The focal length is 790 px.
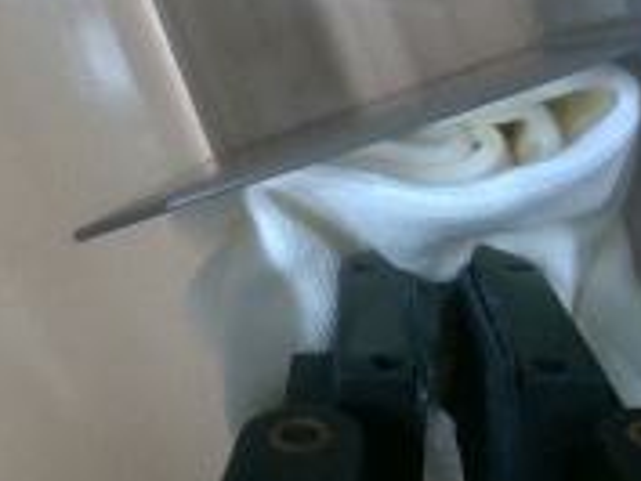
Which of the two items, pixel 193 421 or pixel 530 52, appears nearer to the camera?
pixel 530 52

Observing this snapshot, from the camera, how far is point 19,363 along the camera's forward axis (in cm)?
13.8

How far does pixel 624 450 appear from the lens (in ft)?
0.216

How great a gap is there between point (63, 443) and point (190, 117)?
63 mm

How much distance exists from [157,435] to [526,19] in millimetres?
92

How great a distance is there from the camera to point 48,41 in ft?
0.410

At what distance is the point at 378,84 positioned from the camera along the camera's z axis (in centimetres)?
12.3

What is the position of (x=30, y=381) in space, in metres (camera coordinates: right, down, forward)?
(-0.050, 0.025, 0.138)

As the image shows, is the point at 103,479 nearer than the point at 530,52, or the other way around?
the point at 530,52

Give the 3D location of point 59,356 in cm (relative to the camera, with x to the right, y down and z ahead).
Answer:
(-4.5, 2.0, 13.7)

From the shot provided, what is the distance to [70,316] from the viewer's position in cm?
13.5

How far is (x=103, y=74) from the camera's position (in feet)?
0.412

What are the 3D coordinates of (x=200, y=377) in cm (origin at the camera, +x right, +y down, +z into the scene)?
(-2.0, 2.4, 13.6)

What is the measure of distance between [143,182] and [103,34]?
23mm

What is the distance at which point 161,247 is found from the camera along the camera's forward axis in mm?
131

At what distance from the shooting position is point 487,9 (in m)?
0.119

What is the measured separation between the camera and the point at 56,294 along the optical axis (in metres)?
0.134

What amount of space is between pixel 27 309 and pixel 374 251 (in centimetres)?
7.1

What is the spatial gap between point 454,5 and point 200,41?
0.127 feet

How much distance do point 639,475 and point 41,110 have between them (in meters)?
0.104
